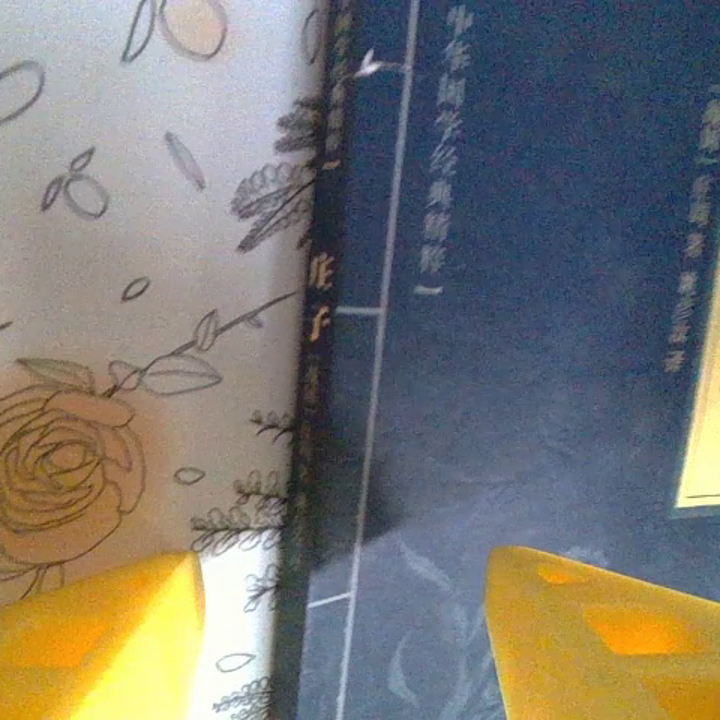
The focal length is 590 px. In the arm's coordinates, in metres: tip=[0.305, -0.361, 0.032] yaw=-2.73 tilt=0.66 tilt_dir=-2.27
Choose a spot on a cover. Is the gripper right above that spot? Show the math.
Cover: pixel (554, 299)
Spot straight below the gripper: (328, 562)
Gap right in the image: about 0.044 m
Gap up in the image: about 0.042 m
Image right, in the arm's axes = (cos(yaw), sin(yaw)) = (cos(-2.73), sin(-2.73)) = (-0.916, -0.400)
Image up, in the arm's axes = (-sin(yaw), cos(yaw)) = (0.400, -0.916)
Move = gap right * image right + gap up * image up = 0.044 * (-0.916, -0.400) + 0.042 * (0.400, -0.916) = (-0.024, -0.056) m
Goal = tip + move = (0.305, -0.361) + (-0.024, -0.056) = (0.281, -0.417) m
Length of the move = sqrt((-0.024)^2 + (-0.056)^2) = 0.061 m
Lined up (within 0.02 m)? 0.061 >= 0.02, so no
